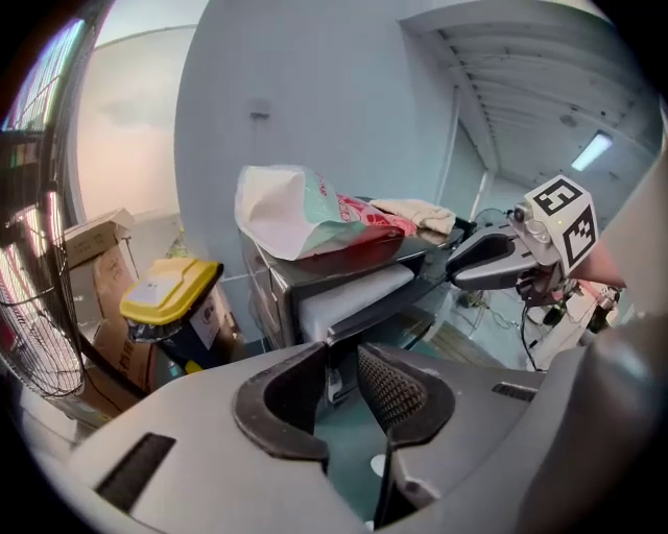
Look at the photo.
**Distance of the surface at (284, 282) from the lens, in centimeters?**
It's roughly 12.6 cm from the lens.

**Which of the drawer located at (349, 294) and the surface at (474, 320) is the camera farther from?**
The surface at (474, 320) is deeper.

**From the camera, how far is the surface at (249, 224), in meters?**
The surface at (249, 224) sits about 0.162 m away.

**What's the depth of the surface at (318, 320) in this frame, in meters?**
0.126 m or so.

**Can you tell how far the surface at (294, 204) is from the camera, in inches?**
It's 4.7 in away.

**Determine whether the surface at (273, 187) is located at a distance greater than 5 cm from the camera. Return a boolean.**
True

